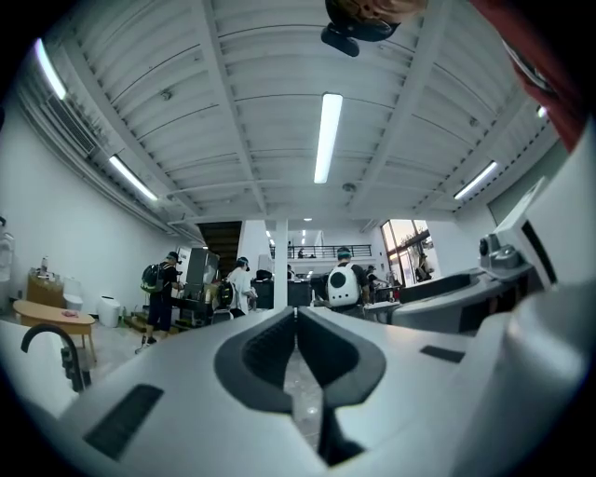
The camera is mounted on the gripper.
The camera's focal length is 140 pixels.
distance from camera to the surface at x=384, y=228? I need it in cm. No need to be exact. 507 centimetres
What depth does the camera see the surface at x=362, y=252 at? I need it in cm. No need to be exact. 498 centimetres
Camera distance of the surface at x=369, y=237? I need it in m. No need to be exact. 5.00 metres
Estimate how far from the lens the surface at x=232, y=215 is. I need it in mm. 2907 millimetres
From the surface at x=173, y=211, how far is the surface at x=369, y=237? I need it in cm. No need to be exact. 628 centimetres
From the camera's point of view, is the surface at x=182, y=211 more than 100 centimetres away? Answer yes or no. yes
